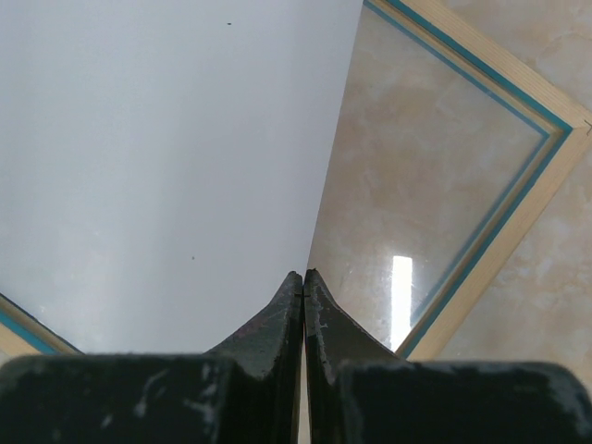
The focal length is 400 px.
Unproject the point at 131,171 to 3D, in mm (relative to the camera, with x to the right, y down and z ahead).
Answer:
(-109, -33, 270)

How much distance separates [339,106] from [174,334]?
187 mm

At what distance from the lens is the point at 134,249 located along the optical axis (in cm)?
27.0

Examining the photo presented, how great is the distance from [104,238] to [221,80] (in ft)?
0.428

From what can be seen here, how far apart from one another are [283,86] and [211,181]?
7.9cm

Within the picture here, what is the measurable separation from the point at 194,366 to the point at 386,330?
246 millimetres

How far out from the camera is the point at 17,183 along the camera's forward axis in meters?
0.274

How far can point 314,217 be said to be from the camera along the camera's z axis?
265mm

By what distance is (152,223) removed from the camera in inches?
10.61

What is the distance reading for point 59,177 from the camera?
27.2 centimetres

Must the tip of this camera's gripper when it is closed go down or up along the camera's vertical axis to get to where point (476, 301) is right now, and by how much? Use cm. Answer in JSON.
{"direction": "down", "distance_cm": 2.8}

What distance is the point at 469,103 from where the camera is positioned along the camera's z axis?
0.260m

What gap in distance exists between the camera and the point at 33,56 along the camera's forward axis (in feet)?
0.896

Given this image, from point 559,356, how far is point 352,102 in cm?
21.9

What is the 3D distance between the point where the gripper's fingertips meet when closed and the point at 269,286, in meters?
0.120

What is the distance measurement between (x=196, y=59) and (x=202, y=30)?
19 mm

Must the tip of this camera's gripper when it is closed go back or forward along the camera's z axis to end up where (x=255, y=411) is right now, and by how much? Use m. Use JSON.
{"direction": "back", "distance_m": 0.102}

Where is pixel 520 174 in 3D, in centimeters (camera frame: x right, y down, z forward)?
(14.9, -3.2, 25.8)

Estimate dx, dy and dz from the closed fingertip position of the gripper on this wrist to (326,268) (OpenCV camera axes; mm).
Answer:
(17, 9, 115)

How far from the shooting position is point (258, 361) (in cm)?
7.2

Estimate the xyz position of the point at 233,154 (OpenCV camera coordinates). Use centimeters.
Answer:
(-4.1, -4.4, 26.7)

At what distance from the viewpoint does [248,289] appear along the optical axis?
0.267m
